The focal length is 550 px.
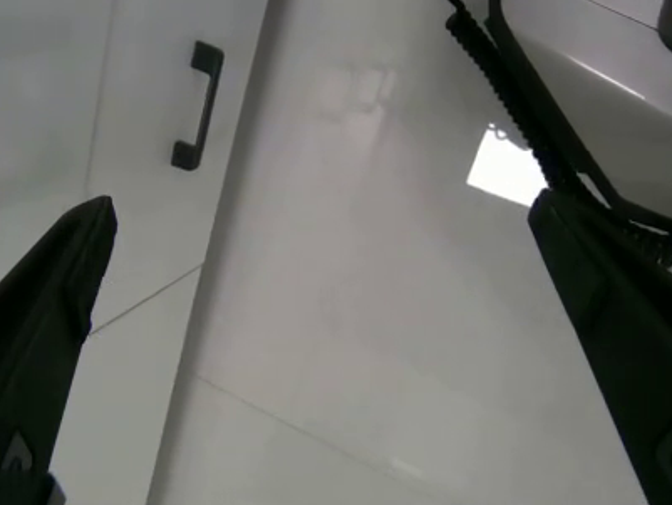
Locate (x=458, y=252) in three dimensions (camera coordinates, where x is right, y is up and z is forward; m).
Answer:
(0.134, 0.000, 0.623)

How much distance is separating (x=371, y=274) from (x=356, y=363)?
119 mm

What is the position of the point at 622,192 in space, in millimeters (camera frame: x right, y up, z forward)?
(182, 38, 366)

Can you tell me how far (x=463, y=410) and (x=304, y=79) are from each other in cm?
42.8

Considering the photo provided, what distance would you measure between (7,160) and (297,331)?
47.7 cm

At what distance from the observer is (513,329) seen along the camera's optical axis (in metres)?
0.627

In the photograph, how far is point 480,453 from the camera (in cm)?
67.7

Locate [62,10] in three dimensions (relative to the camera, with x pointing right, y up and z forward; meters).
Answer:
(-0.139, 0.123, 0.267)

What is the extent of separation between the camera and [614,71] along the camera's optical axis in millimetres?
343

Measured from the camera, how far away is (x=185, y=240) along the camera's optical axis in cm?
46.3

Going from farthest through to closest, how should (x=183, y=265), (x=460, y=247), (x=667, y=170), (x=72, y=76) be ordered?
(x=460, y=247)
(x=183, y=265)
(x=667, y=170)
(x=72, y=76)

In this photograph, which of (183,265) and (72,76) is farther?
(183,265)

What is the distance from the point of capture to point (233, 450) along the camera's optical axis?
78.6 cm

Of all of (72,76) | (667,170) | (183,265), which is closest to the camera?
(72,76)

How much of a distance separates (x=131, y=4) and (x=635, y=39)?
0.970 feet

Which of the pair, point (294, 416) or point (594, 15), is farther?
point (294, 416)

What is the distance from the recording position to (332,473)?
29.44 inches

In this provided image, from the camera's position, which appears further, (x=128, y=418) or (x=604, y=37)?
(x=128, y=418)

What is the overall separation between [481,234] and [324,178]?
0.186 m

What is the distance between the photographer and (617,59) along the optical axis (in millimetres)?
341

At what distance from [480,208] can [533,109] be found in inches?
9.77

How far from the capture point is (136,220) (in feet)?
1.278

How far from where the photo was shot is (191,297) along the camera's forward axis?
0.513 meters
